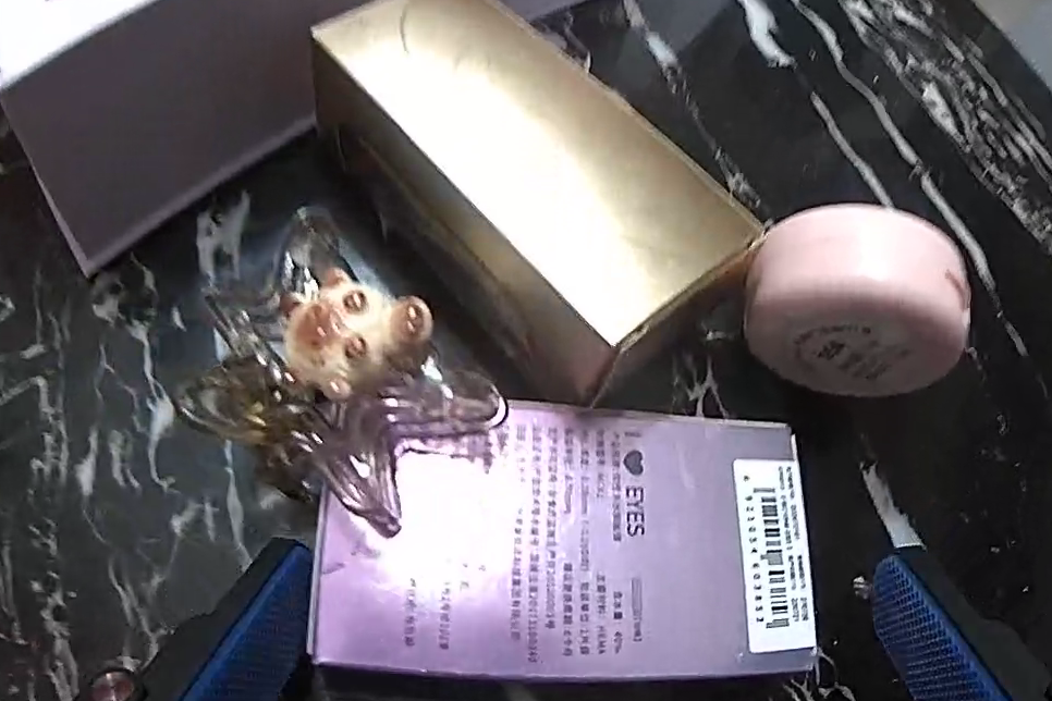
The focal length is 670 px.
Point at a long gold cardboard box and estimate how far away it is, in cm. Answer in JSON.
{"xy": [529, 183], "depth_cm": 11.8}
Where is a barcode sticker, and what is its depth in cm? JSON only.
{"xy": [775, 556], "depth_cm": 11.9}
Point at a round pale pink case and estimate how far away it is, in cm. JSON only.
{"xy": [861, 303], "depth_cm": 11.7}
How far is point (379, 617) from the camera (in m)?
0.099
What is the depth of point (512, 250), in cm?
11.3
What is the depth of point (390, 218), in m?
0.146
